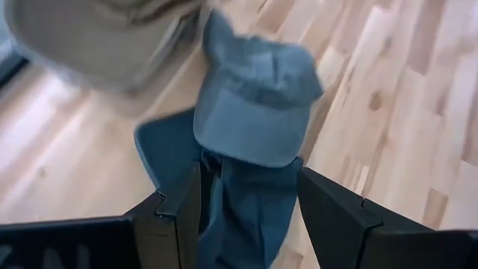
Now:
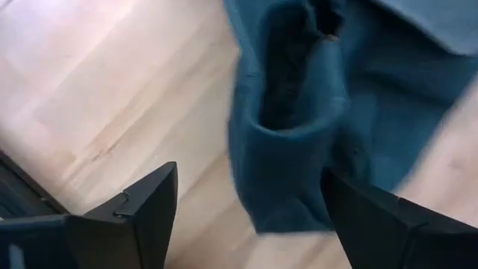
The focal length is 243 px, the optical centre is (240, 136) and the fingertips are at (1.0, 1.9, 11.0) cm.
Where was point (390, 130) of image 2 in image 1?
[268, 210]
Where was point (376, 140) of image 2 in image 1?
[262, 216]
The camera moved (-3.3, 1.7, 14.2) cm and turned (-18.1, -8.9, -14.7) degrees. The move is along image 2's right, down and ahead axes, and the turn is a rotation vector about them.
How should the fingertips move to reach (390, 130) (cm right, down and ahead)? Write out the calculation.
Match in image 1: (268, 210)
Lens distortion: small
Without the rotation = (268, 210) rotated by (18.1, 8.9, 14.7) degrees = (295, 142)
Shift in x = 295 − 390 = -95 px
Pixels from centre = 295 − 240 = 55 px
Depth = (focal length × move right − pixels from centre × move ahead) ÷ shift = (243 × (-3.3) − 55 × 14.2) ÷ (-95) = (-801.9 − 781) ÷ (-95) = -1582.9 ÷ (-95) = 16.7 cm
Right of the camera ≈ 10.5 cm
Down from the camera ≈ -0.4 cm
Offset = (right, down, depth) − fingertips = (10.5, -0.4, 16.7) − (1.0, 1.9, 11.0) = (9.5, -2.3, 5.7) cm
Would closing now pinch that exact spot? no
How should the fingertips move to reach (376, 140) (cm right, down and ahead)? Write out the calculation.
Match in image 1: (262, 216)
Lens distortion: small
Without the rotation = (262, 216) rotated by (18.1, 8.9, 14.7) degrees = (288, 146)
Shift in x = 288 − 376 = -88 px
Pixels from centre = 288 − 240 = 48 px
Depth = (focal length × move right − pixels from centre × move ahead) ÷ shift = (243 × (-3.3) − 48 × 14.2) ÷ (-88) = (-801.9 − 681.6) ÷ (-88) = -1483.5 ÷ (-88) = 16.9 cm
Right of the camera = (x − centre x) × depth ÷ focal length = (376 − 240) × 16.9 ÷ 243 = 9.5 cm
Down from the camera = (y − centre y) × depth ÷ focal length = (140 − 136) × 16.9 ÷ 243 = 0.3 cm
Offset = (right, down, depth) − fingertips = (9.5, 0.3, 16.9) − (1.0, 1.9, 11.0) = (8.5, -1.6, 5.9) cm
Would closing now pinch that exact spot? no
